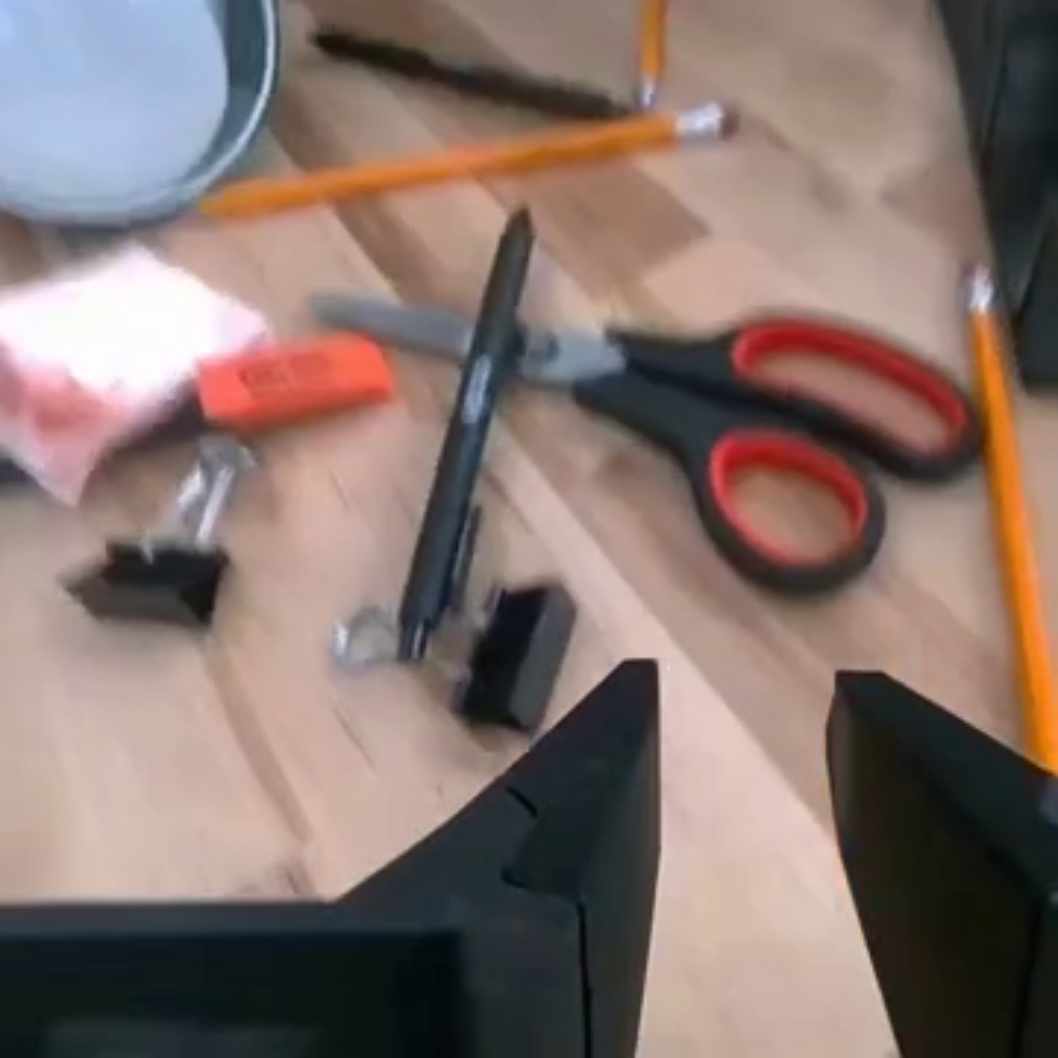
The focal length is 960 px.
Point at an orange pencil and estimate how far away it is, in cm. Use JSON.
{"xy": [571, 145], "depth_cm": 30.8}
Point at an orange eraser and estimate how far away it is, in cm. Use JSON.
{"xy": [277, 383], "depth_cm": 25.6}
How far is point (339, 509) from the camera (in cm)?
24.7
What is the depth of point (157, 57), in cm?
29.6
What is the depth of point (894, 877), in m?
0.081
